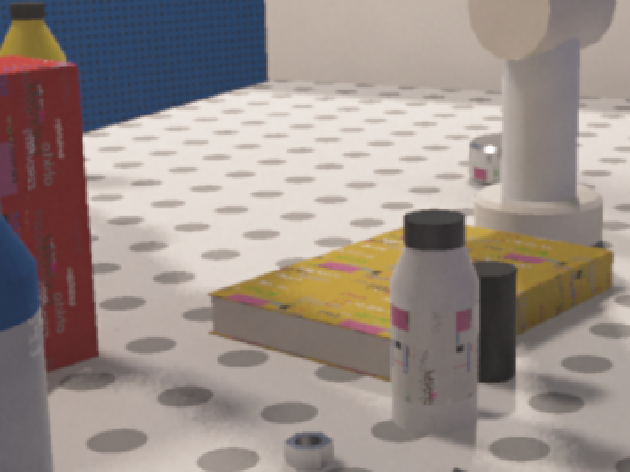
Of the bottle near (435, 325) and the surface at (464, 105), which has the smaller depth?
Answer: The bottle near (435, 325).
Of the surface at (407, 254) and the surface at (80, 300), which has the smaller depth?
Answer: The surface at (407, 254).
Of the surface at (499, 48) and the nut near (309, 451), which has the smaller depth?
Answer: The nut near (309, 451).
